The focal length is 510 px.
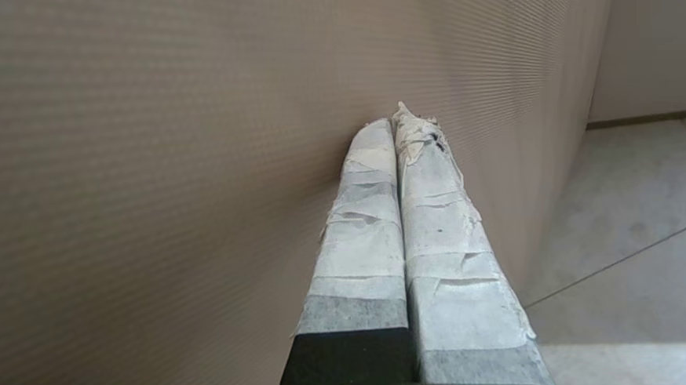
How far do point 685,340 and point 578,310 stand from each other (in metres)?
0.147

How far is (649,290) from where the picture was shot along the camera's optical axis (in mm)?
765

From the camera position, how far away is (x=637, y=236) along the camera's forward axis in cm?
78.8

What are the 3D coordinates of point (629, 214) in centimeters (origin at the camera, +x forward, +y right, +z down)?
(80.0, 45.9, 3.5)

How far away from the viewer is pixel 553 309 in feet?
2.638

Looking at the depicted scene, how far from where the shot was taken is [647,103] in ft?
2.458

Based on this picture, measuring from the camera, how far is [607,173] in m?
0.826

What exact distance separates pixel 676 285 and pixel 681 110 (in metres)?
0.271

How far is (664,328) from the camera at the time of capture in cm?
74.6

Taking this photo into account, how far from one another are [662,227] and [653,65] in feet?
0.894

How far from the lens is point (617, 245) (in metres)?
0.796

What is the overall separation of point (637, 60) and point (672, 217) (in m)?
0.283

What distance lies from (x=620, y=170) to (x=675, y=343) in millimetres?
271

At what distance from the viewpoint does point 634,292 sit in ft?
2.532

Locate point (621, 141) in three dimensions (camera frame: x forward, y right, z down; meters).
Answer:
(0.831, 0.468, -0.086)

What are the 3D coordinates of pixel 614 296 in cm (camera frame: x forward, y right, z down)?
(78.0, 42.0, 16.1)

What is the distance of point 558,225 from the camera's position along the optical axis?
838 millimetres
